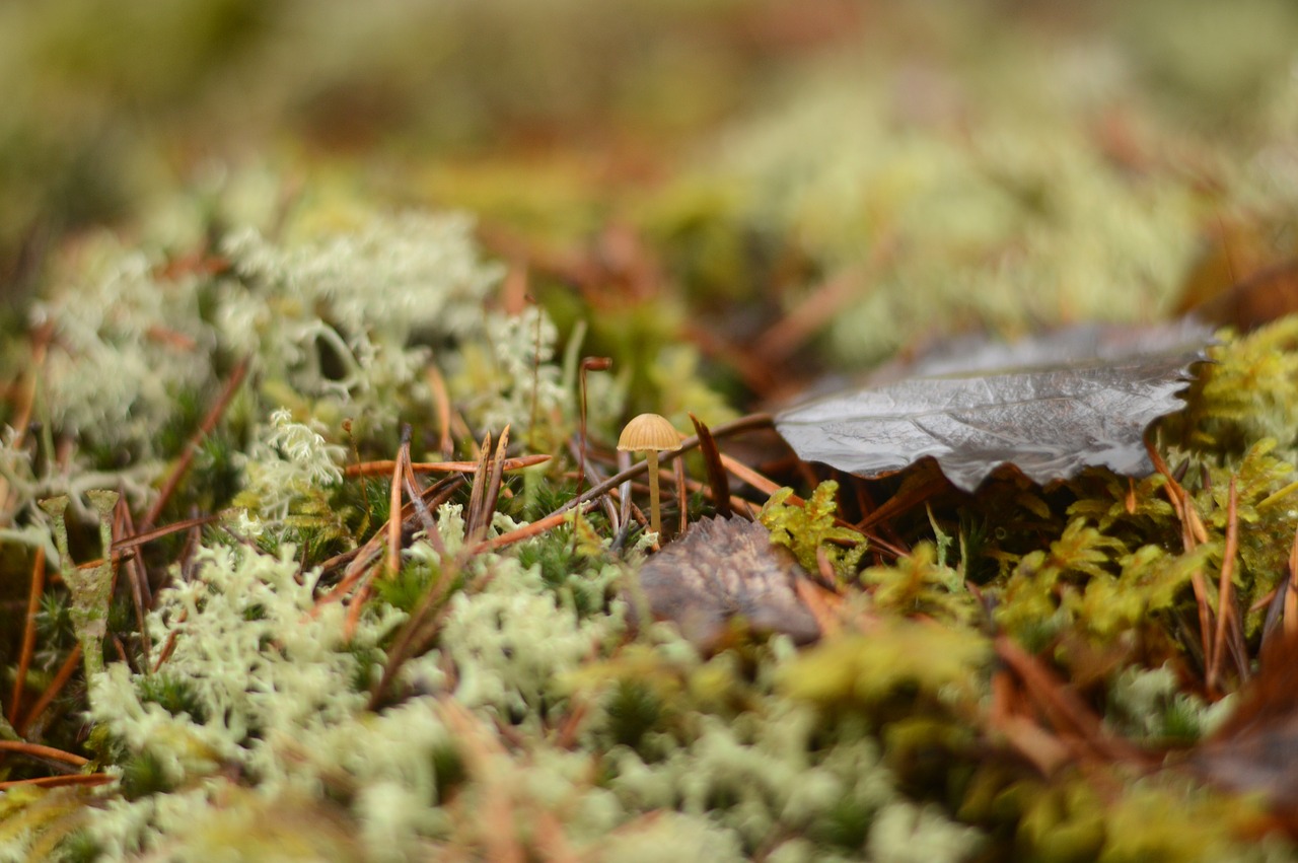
the leaf litter at (1009,404) maximum length: 0.05 metres
